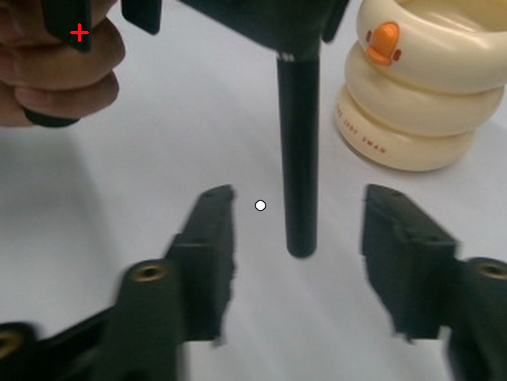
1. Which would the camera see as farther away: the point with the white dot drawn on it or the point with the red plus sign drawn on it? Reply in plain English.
Checking the point with the white dot drawn on it against the point with the red plus sign drawn on it, the farther from the camera turns out to be the point with the white dot drawn on it.
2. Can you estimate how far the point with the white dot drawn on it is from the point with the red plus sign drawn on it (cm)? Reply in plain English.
The point with the white dot drawn on it lies at a distance from the point with the red plus sign drawn on it of about 13.7 cm.
